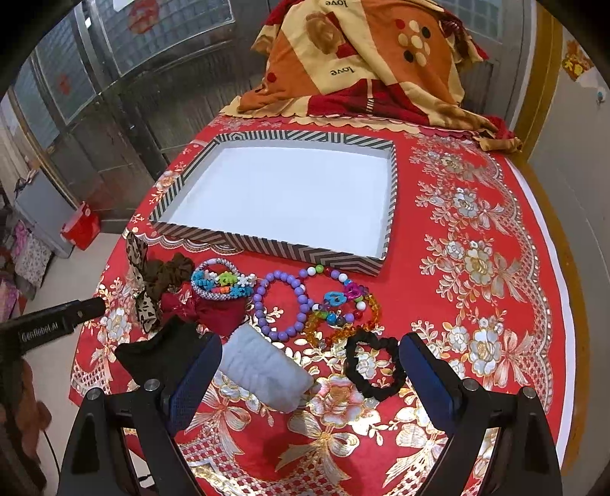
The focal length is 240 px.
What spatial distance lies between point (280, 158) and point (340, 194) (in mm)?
135

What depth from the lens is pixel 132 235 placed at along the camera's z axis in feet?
0.804

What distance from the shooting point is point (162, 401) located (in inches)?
2.37

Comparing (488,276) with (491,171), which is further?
(491,171)

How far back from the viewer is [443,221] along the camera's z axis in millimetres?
274

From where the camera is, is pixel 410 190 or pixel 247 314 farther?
pixel 410 190

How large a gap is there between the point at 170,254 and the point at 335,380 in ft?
0.878

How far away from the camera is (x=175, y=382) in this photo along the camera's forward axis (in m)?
0.069

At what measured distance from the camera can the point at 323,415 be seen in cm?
18.4

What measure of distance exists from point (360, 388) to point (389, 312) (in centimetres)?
8.2

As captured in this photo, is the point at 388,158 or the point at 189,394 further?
the point at 388,158

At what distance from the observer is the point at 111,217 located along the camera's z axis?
5.169 feet

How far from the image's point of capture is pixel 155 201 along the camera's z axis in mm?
351

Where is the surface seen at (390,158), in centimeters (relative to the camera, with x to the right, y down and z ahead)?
(13.0, -17.5, 32.1)

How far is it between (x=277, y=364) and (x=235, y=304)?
85 mm

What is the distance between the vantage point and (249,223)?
0.298m

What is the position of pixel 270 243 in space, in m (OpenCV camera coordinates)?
(-0.039, -0.028, 0.240)

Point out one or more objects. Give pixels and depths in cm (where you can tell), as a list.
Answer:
- patterned orange blanket (365, 57)
- floral tablecloth (480, 267): 23.6 cm
- striped tray (263, 244): 24.7 cm
